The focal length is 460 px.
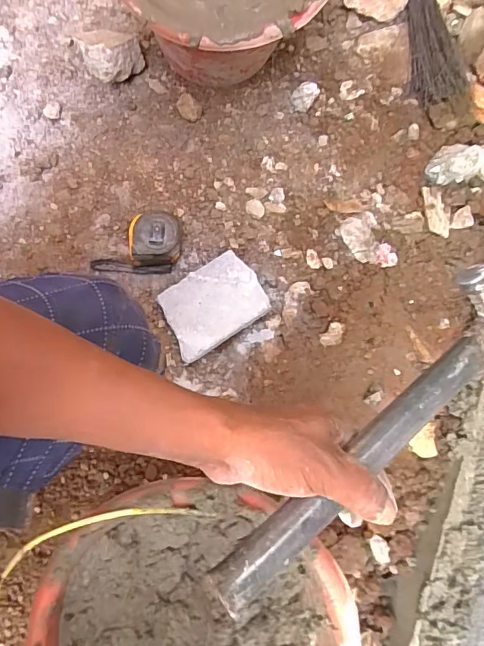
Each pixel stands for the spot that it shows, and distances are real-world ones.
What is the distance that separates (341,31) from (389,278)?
1.427 ft

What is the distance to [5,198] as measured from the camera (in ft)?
2.153

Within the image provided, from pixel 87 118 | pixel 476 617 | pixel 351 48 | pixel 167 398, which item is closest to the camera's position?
pixel 167 398

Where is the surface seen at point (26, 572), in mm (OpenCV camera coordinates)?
(-277, 317, 596)

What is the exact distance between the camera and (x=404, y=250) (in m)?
0.737

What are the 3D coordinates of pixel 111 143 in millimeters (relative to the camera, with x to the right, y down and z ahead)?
(-208, -287, 690)

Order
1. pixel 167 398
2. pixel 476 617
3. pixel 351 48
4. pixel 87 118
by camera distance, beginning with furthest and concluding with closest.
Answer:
1. pixel 351 48
2. pixel 87 118
3. pixel 476 617
4. pixel 167 398

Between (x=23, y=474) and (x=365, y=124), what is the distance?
0.706 meters

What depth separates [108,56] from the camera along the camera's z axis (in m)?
0.639

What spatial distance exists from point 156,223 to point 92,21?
40.5 centimetres

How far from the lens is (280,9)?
22.60 inches

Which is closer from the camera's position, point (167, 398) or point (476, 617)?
point (167, 398)

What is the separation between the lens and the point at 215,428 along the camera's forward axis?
0.289 meters

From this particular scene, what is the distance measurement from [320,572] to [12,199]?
0.627m

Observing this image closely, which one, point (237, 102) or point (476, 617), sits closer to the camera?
point (476, 617)

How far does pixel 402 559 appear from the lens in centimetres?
68.5

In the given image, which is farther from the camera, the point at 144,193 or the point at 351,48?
the point at 351,48

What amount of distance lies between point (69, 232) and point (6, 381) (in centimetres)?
44.0

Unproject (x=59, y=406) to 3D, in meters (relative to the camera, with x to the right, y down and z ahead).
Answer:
(-0.112, 0.050, 0.277)

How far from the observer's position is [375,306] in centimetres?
72.6

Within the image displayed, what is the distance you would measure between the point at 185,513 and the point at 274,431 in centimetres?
19.8

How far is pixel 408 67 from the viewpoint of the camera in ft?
2.545

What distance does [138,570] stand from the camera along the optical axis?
17.86 inches
